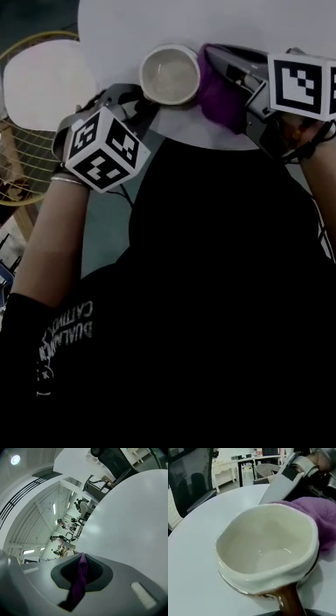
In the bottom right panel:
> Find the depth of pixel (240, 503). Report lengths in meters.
I'd estimate 0.329 meters.
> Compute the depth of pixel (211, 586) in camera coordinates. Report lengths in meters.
0.147 meters or so.
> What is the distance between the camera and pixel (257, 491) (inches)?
Its depth is about 14.5 inches.
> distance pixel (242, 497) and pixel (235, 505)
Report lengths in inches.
1.8 inches or so.
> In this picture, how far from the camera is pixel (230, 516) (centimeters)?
Roughly 28.1 centimeters.
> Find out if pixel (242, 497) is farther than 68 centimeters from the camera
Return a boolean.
False
